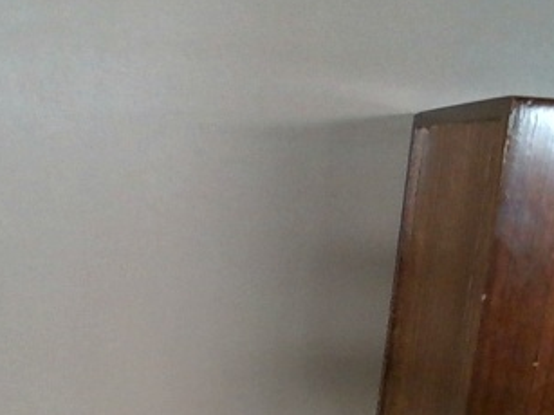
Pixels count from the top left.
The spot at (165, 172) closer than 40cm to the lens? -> no
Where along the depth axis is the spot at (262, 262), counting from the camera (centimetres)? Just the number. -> 61.6
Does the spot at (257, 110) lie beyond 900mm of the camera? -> no
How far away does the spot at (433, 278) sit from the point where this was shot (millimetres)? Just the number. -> 512
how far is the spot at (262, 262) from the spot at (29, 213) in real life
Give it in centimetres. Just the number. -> 20.7
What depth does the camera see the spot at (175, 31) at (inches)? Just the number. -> 23.5
